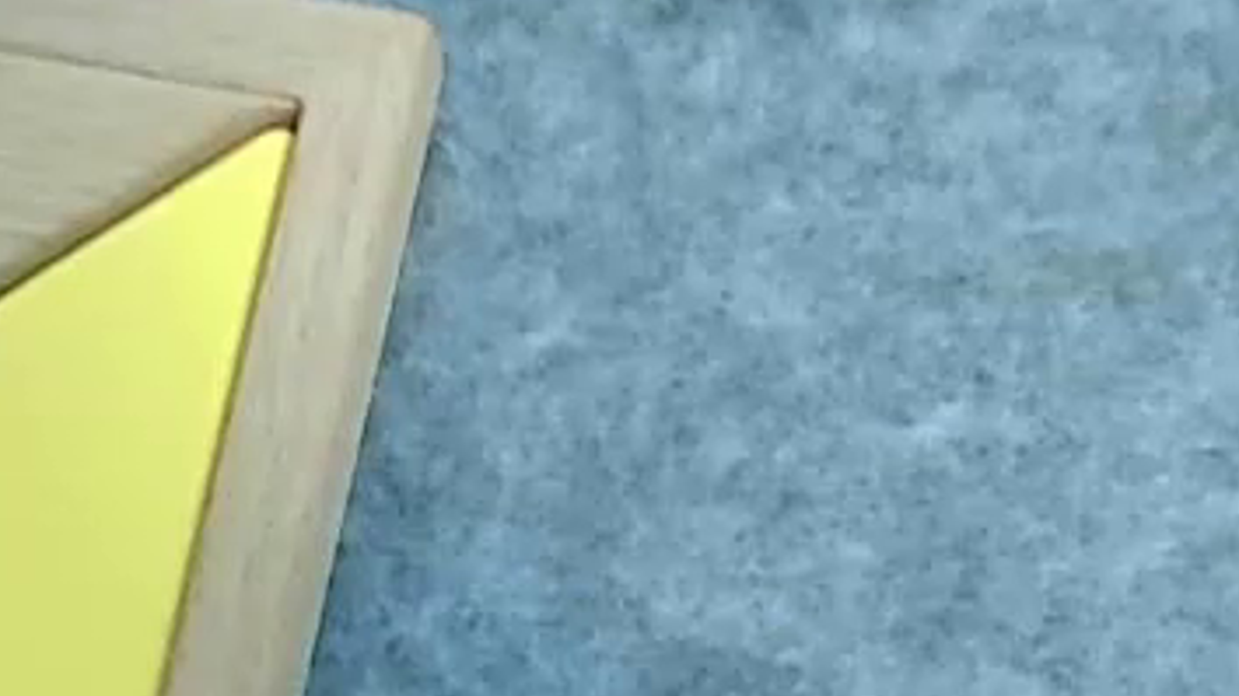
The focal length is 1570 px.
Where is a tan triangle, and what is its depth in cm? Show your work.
Position in the image: (8, 155)
Opposite edges: (1, 287), (40, 56)
Apparent size = √((40 − 1)² + (287 − 56)²) = 234 px
Real size ≈ 2.1 cm
Distance from the camera = focal length × real size ÷ apparent size = 1570 × 2.1 ÷ 234 = 14.1 cm
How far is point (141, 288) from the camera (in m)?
0.136
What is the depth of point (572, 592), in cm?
13.9
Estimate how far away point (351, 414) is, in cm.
13.7
